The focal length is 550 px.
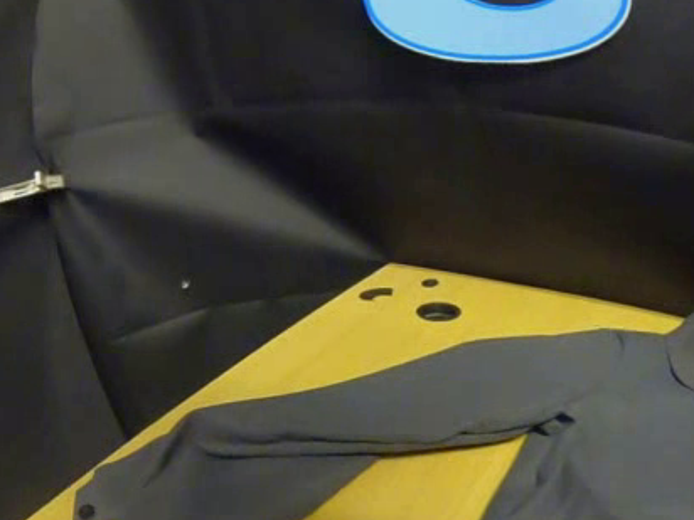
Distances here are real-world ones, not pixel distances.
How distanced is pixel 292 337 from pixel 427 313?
0.541ft

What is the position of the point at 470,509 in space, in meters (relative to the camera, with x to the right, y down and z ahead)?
(0.082, 0.188, 0.318)

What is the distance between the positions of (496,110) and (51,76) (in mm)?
596

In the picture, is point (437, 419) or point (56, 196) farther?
point (56, 196)

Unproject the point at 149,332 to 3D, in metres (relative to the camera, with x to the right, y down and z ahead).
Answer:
(-0.297, 0.107, 0.768)

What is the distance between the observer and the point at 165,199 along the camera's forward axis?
755 mm

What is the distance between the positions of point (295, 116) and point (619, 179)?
40.9cm

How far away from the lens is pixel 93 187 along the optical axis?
71.5cm

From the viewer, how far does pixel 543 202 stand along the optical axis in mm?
606

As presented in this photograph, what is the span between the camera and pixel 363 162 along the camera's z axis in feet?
2.304

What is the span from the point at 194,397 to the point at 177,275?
1.033 feet

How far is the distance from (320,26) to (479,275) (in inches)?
17.04

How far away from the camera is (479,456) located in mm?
372

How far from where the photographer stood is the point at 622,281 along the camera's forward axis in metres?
0.605

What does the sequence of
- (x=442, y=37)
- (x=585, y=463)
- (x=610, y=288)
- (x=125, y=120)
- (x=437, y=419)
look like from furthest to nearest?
(x=125, y=120)
(x=610, y=288)
(x=442, y=37)
(x=437, y=419)
(x=585, y=463)

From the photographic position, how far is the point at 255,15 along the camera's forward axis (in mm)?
640

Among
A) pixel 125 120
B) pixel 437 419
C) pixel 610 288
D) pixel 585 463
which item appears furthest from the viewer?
pixel 125 120

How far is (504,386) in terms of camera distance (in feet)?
1.482

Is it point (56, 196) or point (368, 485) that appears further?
point (56, 196)

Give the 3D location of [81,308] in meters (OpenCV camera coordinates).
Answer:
(-0.385, 0.055, 0.720)

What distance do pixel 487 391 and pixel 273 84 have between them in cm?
51.7

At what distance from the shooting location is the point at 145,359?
76.7cm

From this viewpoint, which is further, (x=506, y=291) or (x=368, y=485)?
(x=506, y=291)
